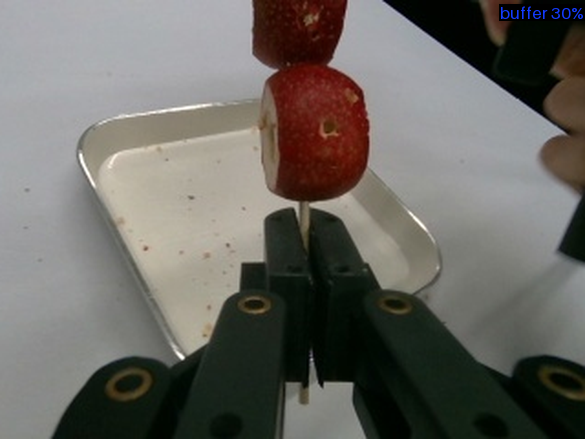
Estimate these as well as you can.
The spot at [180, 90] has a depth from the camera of 262 millimeters.
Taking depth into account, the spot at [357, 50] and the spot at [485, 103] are 145 millimeters apart.
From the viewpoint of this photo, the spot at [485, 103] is 430 millimeters away.
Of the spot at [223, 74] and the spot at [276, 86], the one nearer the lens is the spot at [276, 86].
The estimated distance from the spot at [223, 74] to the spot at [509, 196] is 236 millimeters.
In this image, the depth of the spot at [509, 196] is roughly 317 millimeters.
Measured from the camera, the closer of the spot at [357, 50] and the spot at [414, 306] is the spot at [414, 306].
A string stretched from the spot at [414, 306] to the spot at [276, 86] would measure 52 millimeters.
